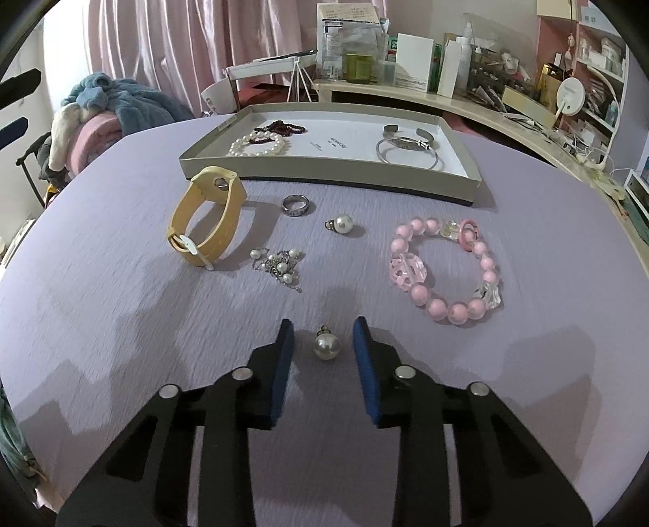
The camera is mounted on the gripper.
What does the pearl earring measure across?
Answer:
approx. 1.3cm
What is the depth value of the lilac table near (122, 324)?
Answer:
approx. 12.7cm
